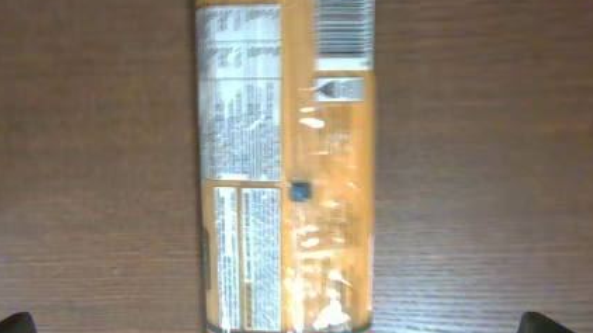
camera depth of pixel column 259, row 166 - 0.217 m
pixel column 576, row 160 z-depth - 0.251 m
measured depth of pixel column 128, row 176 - 0.243 m
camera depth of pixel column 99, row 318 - 0.255 m
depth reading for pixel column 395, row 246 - 0.255 m
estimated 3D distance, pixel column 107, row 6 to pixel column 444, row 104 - 0.182 m
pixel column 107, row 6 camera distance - 0.230 m
